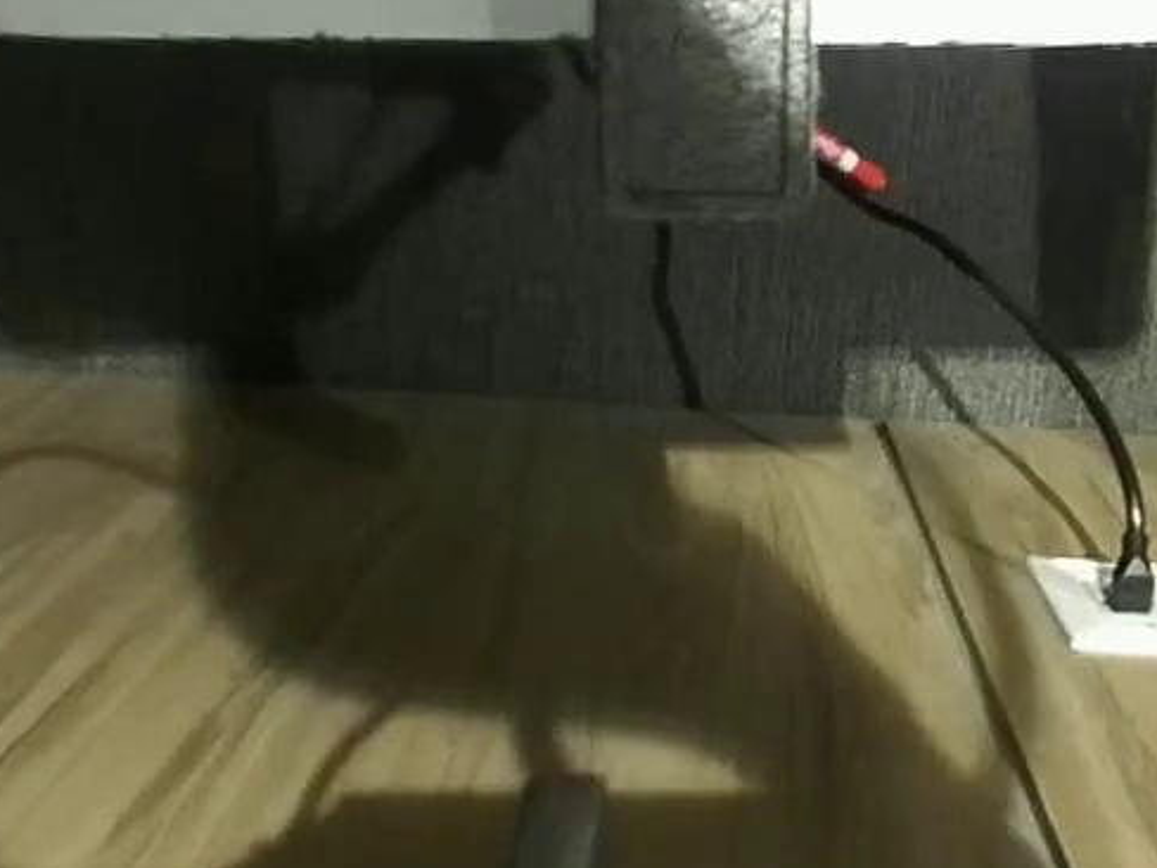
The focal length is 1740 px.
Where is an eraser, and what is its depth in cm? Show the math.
Location: (705, 24)
Endpoints: (602, 11), (808, 9)
Span in the image = √((808 - 602)² + (11 - 9)²) = 206 px
Physical span ≈ 4.7 cm
Depth = focal length × physical span / span in the image = 1740 × 4.7 / 206 = 39.7 cm
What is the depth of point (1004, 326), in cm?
133.4
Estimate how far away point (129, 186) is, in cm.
125.8
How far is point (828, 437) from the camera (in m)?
1.300
